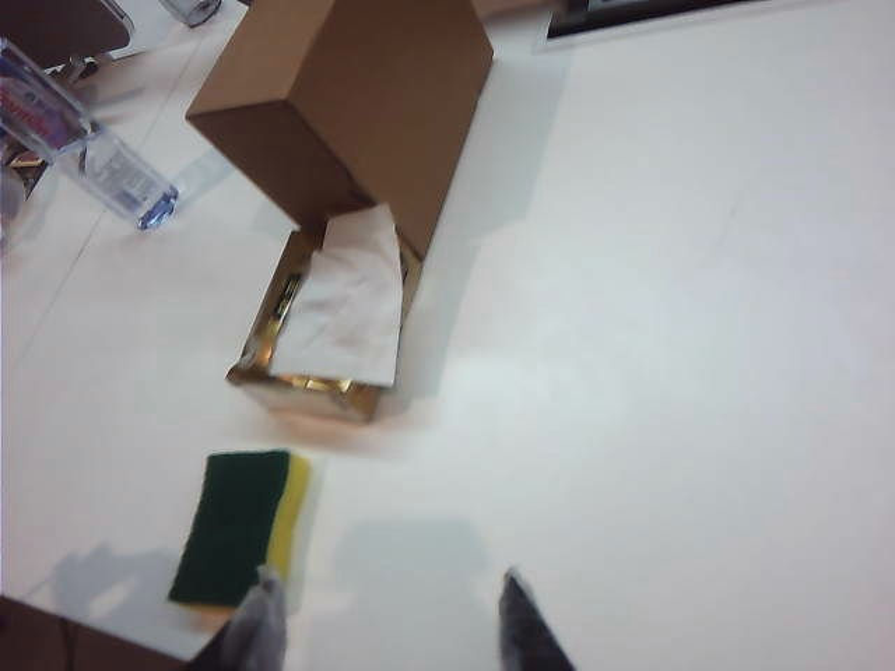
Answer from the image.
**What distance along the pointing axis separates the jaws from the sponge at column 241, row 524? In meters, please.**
0.23

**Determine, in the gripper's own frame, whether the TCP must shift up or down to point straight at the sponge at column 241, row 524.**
down

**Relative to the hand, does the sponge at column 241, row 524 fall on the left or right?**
left

